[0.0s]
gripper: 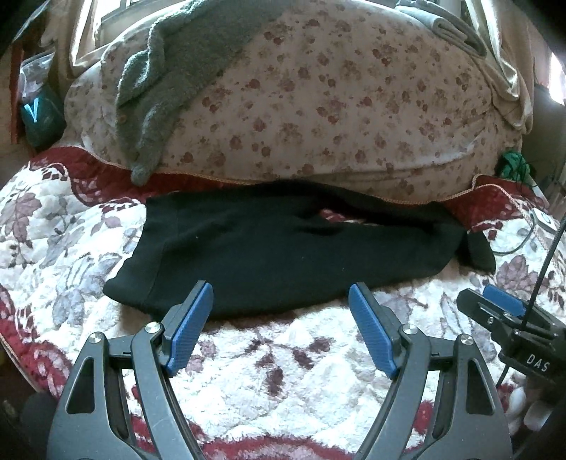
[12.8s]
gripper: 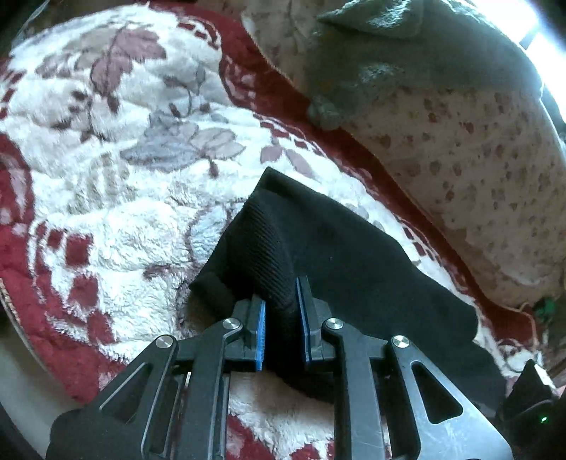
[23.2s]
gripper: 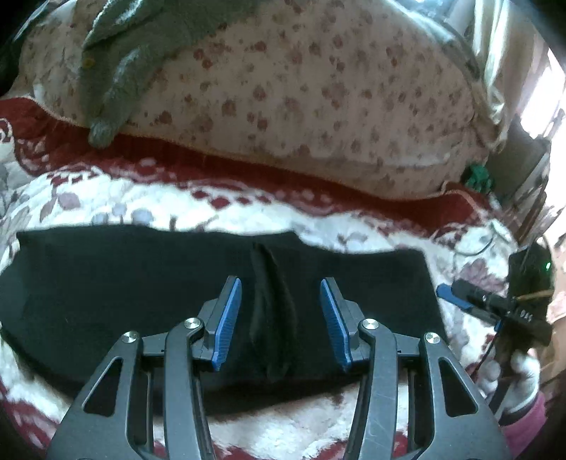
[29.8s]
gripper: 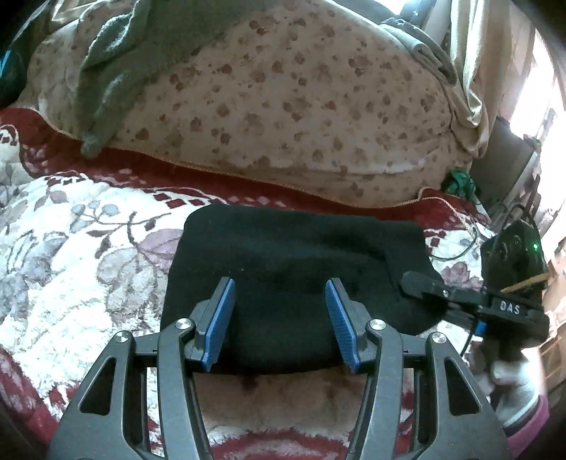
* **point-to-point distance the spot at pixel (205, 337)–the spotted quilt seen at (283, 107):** 18.0 inches
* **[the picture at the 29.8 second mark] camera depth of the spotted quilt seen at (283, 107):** 16.2 inches
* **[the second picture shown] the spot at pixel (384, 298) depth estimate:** 5.9 inches
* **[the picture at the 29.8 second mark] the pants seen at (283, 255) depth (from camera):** 6.8 inches
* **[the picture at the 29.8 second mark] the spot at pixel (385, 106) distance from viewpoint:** 18.4 inches
